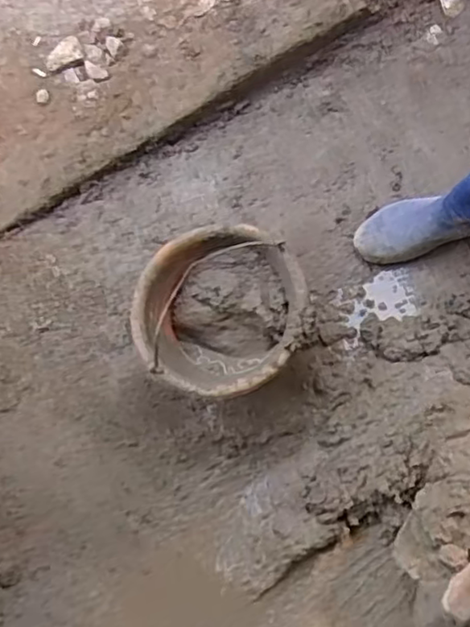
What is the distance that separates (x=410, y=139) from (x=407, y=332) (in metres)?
0.384

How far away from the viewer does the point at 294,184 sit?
118.5 cm

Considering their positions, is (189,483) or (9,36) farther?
(9,36)

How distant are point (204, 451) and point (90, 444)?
18.5 cm

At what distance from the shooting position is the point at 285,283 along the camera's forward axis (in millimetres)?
1051

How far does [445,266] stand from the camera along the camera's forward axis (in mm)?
1091

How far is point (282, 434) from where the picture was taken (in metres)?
1.093

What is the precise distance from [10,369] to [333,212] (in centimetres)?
60.9

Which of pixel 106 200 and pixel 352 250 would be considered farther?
pixel 106 200

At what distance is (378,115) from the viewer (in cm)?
119.6

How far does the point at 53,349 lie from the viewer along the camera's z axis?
1208mm

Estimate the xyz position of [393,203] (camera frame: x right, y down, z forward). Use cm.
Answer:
(28.3, -19.6, 111.2)

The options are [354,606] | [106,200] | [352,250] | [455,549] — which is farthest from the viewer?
[106,200]

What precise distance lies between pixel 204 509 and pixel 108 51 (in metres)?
0.886

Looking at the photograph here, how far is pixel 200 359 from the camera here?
3.577ft

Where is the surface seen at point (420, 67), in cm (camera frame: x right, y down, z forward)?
(37.4, -49.8, 120.7)

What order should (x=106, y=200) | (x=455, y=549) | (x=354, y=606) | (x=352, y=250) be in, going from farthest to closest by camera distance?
(x=106, y=200)
(x=352, y=250)
(x=354, y=606)
(x=455, y=549)

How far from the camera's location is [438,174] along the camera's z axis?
44.50 inches

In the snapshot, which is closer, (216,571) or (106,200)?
(216,571)

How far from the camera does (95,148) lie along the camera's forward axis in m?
1.252

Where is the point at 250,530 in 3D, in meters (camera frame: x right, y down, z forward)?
(0.034, 0.318, 1.070)

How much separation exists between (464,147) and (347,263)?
0.318m

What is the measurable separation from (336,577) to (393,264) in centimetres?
48.8
